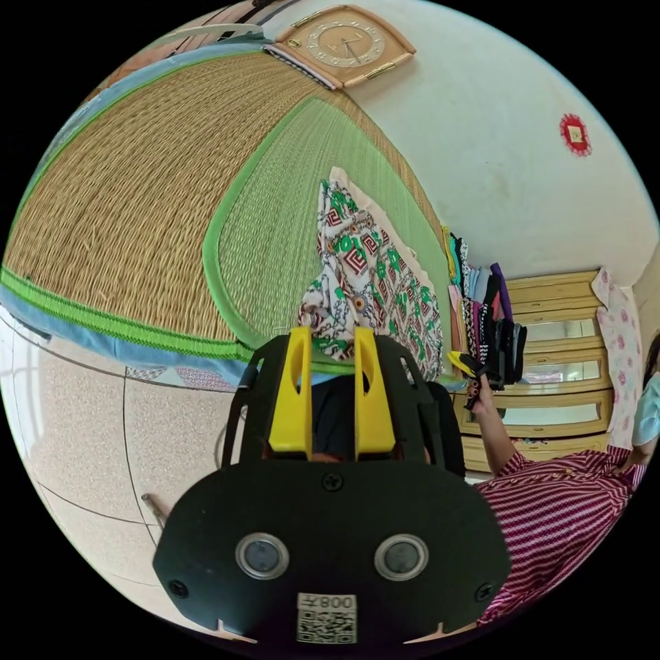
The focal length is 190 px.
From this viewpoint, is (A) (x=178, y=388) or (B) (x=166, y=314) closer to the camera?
(B) (x=166, y=314)

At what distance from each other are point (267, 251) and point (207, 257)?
78 mm

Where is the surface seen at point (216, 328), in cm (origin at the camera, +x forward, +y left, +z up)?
(17.5, 11.8, 0.7)

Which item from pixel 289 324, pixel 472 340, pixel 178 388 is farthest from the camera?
pixel 472 340

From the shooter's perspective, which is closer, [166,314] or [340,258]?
[166,314]

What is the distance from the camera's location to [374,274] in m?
0.376

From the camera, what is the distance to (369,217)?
375 mm

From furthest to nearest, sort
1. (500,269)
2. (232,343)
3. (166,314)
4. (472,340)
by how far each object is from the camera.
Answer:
1. (500,269)
2. (472,340)
3. (232,343)
4. (166,314)

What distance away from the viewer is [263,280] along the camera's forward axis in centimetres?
22.1

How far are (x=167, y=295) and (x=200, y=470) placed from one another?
916 mm

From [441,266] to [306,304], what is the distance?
1072 millimetres

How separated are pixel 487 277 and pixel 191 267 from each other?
193.3 cm

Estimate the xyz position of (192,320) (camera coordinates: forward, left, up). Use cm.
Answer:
(15.9, 13.8, 1.4)

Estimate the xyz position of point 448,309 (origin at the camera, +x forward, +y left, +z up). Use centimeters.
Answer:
(102.3, -68.5, 15.2)

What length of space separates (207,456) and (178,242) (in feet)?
2.986

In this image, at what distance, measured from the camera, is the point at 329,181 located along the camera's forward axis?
1.084 feet

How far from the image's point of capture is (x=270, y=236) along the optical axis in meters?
0.231

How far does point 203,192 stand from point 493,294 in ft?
6.333

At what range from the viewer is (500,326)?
118.8 cm

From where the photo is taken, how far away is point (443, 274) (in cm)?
103.3

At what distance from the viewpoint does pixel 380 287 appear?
393mm

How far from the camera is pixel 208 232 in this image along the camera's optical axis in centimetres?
17.2

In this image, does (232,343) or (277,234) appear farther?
(277,234)
